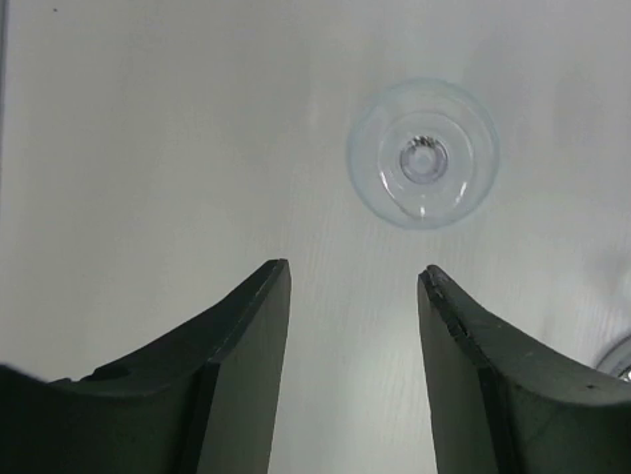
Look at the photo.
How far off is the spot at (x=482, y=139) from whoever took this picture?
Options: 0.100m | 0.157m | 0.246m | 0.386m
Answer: 0.386m
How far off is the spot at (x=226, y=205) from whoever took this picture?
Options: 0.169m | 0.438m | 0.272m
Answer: 0.438m
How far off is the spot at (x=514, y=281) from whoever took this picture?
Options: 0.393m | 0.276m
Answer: 0.393m
